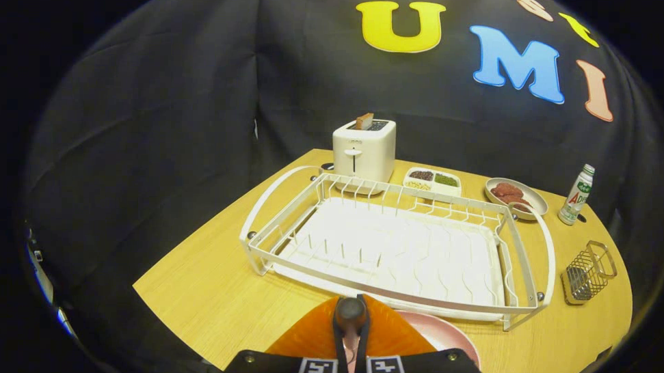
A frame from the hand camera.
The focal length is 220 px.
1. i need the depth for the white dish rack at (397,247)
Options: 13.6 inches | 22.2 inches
13.6 inches
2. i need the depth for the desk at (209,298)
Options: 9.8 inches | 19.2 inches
9.8 inches
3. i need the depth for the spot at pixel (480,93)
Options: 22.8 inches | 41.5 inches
22.8 inches
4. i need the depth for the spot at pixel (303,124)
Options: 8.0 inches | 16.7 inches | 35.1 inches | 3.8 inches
35.1 inches
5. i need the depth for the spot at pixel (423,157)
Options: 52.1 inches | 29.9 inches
29.9 inches
